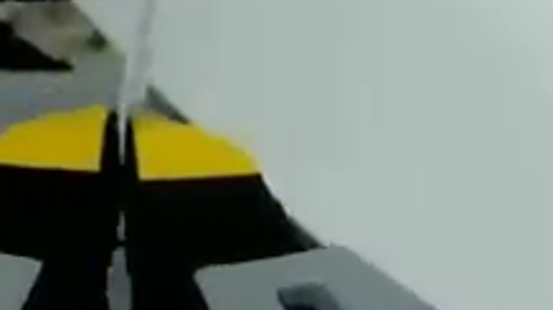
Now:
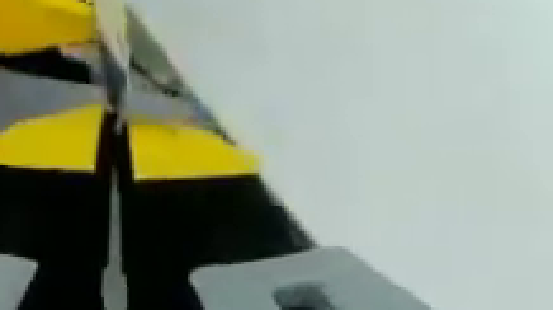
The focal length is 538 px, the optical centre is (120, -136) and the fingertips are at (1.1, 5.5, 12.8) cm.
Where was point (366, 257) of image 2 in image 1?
[366, 256]
